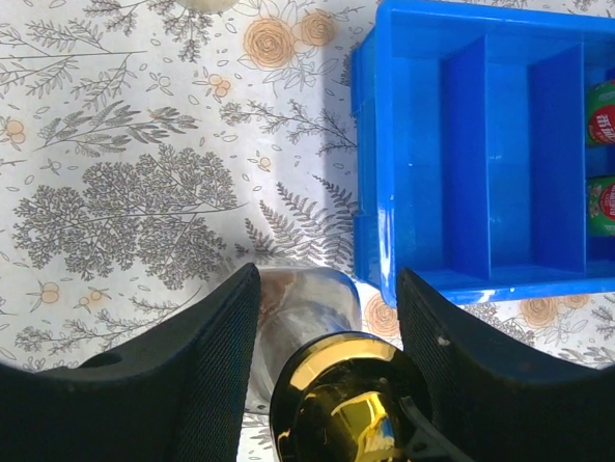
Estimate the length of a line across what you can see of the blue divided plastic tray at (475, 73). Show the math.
Real span ≈ 19.4 cm
Edge pixels: (562, 15), (562, 294)
Apparent span = 294 - 15 = 279 px
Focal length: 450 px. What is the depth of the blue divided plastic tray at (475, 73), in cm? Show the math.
Distance from the camera = focal length · real span / apparent span = 450 · 19.4 / 279 = 31.3 cm
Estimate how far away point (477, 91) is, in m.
0.329
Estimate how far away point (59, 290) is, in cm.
31.5
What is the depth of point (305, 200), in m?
0.355
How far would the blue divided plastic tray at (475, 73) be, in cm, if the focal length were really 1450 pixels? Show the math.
Distance from the camera = focal length · real span / apparent span = 1450 · 19.4 / 279 = 100.8 cm
